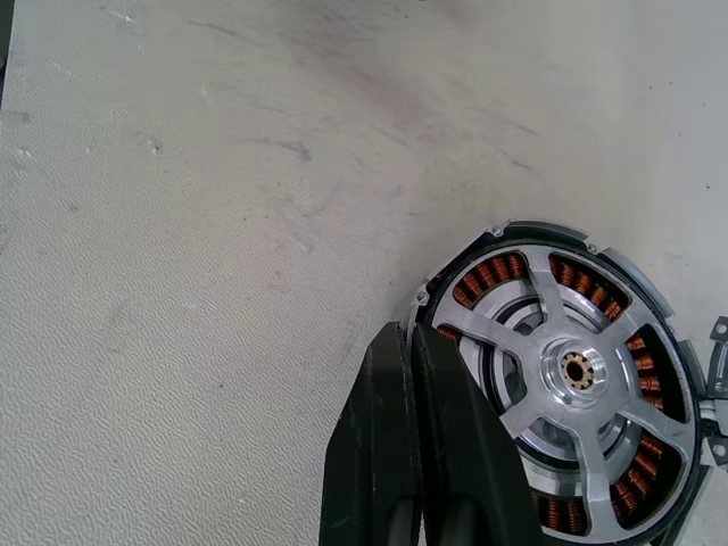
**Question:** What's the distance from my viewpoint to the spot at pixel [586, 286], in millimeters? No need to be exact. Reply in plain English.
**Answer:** The camera is 115 millimeters from the spot at pixel [586, 286].

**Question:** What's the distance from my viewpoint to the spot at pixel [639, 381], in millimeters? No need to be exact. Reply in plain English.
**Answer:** The camera is 109 millimeters from the spot at pixel [639, 381].

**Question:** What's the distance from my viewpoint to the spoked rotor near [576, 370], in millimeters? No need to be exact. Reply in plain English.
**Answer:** The camera is 103 millimeters from the spoked rotor near [576, 370].

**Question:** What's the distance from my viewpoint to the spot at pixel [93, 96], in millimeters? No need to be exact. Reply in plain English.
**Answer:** The camera is 140 millimeters from the spot at pixel [93, 96].

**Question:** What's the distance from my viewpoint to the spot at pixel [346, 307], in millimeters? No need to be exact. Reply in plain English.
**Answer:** The camera is 135 millimeters from the spot at pixel [346, 307].

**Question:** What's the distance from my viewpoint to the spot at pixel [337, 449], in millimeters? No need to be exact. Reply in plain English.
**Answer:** The camera is 67 millimeters from the spot at pixel [337, 449].

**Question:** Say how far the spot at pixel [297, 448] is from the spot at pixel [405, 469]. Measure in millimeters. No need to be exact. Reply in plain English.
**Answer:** It's about 62 millimeters.

